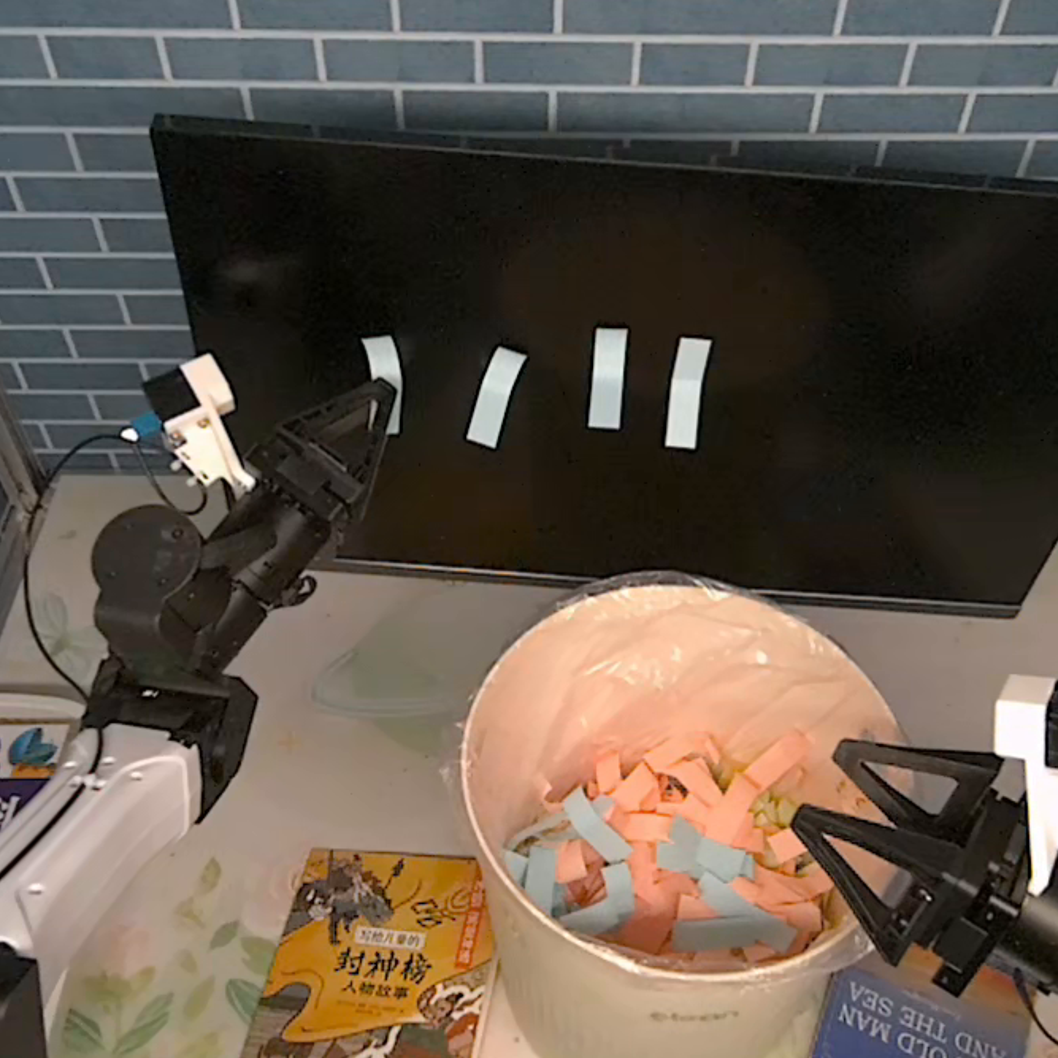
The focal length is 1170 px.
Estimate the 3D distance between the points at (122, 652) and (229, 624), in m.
0.065
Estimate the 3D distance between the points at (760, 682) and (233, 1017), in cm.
46.6
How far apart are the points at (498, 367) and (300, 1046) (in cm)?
50.7
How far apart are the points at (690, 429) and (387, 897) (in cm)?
43.8
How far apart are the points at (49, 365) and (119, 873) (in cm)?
75.1
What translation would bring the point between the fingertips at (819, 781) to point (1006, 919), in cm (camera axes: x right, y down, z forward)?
6.1, 4.5, -8.0
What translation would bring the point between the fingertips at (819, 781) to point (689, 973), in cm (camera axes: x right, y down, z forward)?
-6.3, 10.0, 1.2
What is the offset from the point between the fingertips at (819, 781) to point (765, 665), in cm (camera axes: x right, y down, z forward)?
1.0, -4.3, 19.2
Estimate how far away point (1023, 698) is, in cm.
50.6
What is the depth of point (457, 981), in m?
0.863
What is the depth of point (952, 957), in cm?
52.5
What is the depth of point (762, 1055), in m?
0.854
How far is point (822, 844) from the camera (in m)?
0.551
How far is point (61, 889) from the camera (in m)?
0.504
